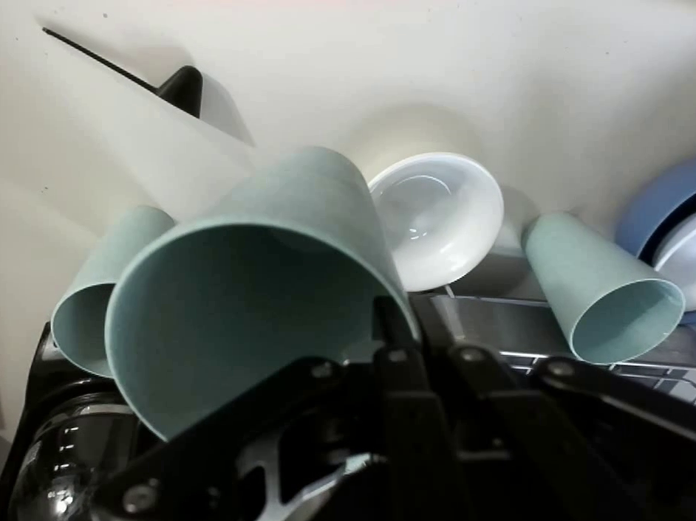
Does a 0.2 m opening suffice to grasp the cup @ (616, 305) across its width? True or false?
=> True
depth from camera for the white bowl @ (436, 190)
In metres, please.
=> Approximately 0.471 m.
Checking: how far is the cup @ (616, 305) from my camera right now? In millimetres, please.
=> Its depth is about 459 mm.
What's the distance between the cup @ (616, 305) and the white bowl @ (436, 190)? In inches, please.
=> Approximately 7.1 in.
